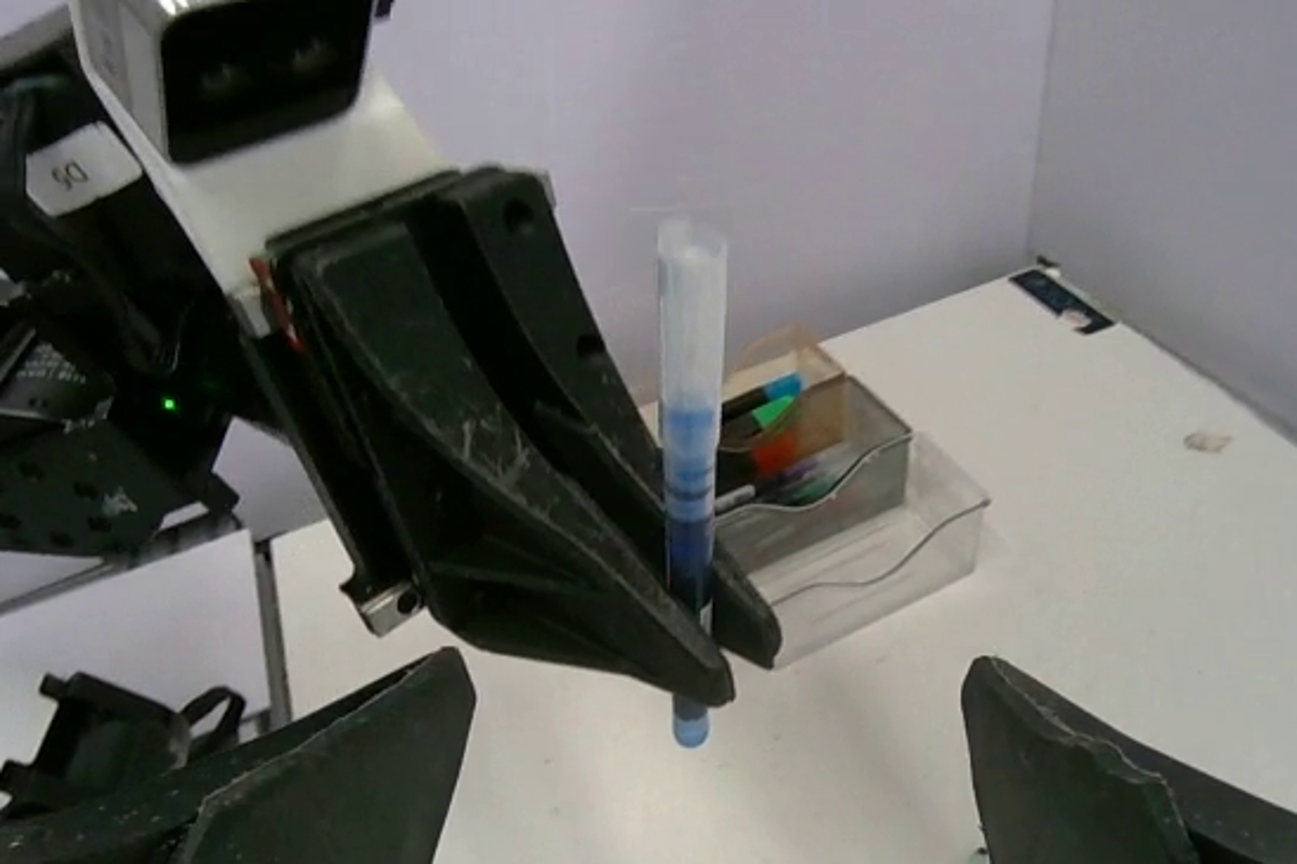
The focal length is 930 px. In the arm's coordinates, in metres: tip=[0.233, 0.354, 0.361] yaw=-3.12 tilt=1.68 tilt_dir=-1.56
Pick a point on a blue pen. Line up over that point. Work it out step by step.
Blue pen: at (692, 252)
Where the gripper would land: below the image
Offset right in the image ~ 0.001 m
Offset up in the image ~ 0.043 m
Image right, in the arm's axes = (cos(yaw), sin(yaw)) = (cos(-3.12), sin(-3.12)) = (-1.000, -0.022)
Image up, in the arm's axes = (-sin(yaw), cos(yaw)) = (0.022, -1.000)
Move = offset right * image right + offset up * image up = 0.001 * (-1.000, -0.022) + 0.043 * (0.022, -1.000) = (0.000, -0.043) m
Target = tip + move = (0.233, 0.354) + (0.000, -0.043) = (0.233, 0.311) m
Length of the move = sqrt(0.000**2 + (-0.043)**2) = 0.043 m
Lined up to begin with (within 0.02 m)? 0.043 >= 0.02, so no
